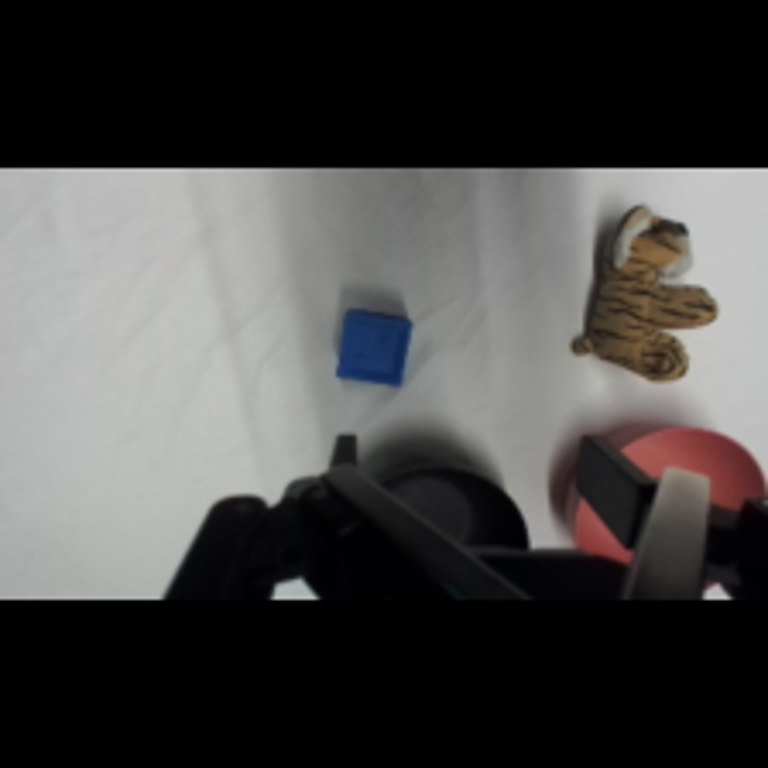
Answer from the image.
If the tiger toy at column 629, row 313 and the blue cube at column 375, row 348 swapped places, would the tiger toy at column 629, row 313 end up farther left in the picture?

yes

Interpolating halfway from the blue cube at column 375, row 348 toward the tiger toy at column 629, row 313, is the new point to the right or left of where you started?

right

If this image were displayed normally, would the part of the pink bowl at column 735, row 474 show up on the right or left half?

right

